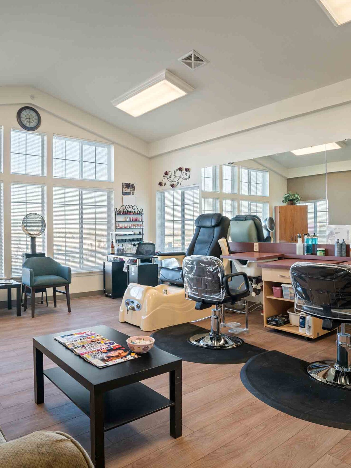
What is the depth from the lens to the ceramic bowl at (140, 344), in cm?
203.5
